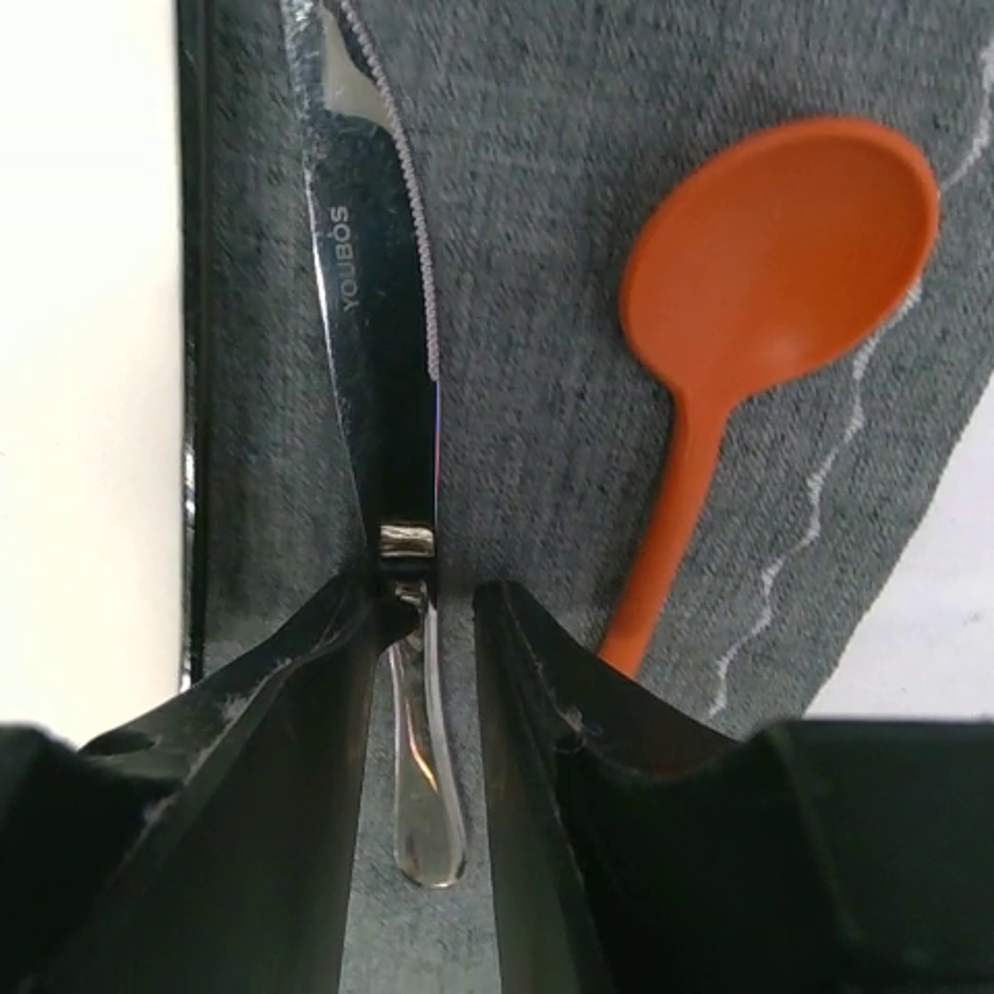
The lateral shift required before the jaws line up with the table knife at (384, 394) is 6 millimetres left.
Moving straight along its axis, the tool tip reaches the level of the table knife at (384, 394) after 10 millimetres.
